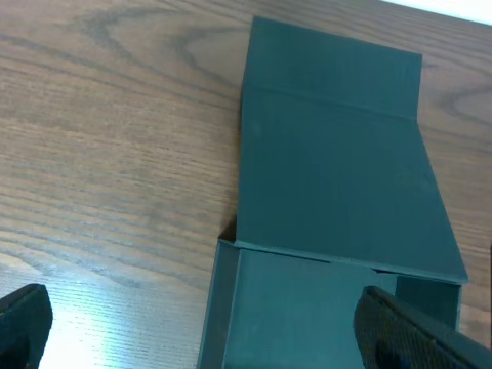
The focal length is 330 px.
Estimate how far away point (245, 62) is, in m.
0.357
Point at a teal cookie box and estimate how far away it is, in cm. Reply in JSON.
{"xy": [344, 231], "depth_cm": 27.4}
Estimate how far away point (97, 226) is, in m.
0.325
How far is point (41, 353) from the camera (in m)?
0.093
